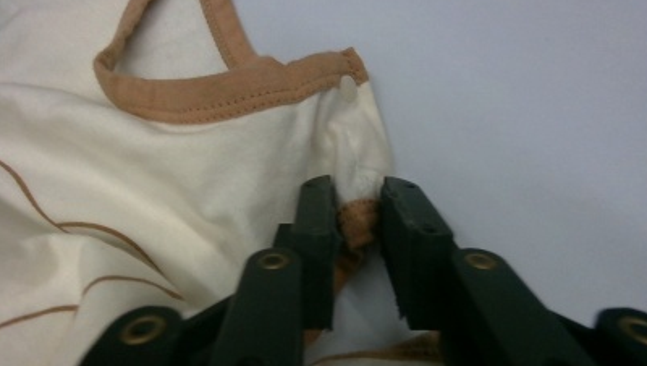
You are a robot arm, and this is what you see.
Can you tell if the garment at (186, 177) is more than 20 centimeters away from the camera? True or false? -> False.
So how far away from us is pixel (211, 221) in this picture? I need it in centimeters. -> About 9.7 centimeters.
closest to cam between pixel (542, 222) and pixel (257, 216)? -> Pixel (257, 216).
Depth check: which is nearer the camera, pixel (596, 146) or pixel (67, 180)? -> Pixel (67, 180).
